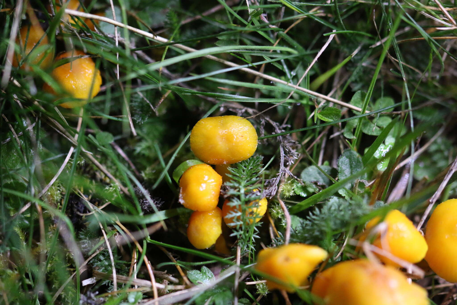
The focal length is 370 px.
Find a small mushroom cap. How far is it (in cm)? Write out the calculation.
Pixel: (289, 263)
Edges: (257, 269), (327, 254)
Size in pixels = √((327 − 257)² + (269 − 254)²) = 72 px
Real size ≈ 1.8 cm
Depth = focal length × real size ÷ size in pixels = 370 × 1.8 ÷ 72 = 9.2 cm
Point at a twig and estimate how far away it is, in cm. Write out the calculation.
Pixel: (211, 56)
Edges: (67, 8), (359, 109)
Size in pixels = √((359 − 67)² + (109 − 8)²) = 309 px
Real size ≈ 10.7 cm
Depth = focal length × real size ÷ size in pixels = 370 × 10.7 ÷ 309 = 12.8 cm
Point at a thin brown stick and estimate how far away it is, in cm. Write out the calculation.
Pixel: (146, 259)
Edges: (116, 220), (157, 296)
Size in pixels = √((157 − 116)² + (296 − 220)²) = 86 px
Real size ≈ 2.7 cm
Depth = focal length × real size ÷ size in pixels = 370 × 2.7 ÷ 86 = 11.6 cm
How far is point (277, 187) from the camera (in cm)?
12.4
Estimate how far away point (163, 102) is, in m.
0.144
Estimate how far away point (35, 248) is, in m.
0.124
